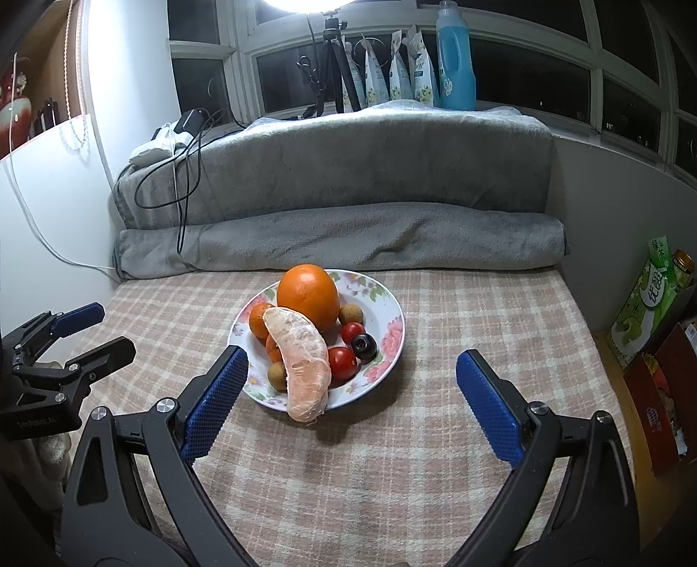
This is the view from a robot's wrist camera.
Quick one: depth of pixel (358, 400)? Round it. About 9 inches.
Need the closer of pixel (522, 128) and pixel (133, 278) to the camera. Pixel (522, 128).
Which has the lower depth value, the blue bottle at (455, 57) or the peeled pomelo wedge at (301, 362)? The peeled pomelo wedge.
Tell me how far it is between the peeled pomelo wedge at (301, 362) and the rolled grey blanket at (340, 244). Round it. About 8 inches.
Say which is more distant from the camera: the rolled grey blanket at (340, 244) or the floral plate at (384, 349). The rolled grey blanket.
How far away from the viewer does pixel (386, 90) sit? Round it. About 23 inches.
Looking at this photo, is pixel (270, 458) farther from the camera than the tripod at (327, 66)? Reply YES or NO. NO.
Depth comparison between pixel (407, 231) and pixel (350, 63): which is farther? Pixel (350, 63).
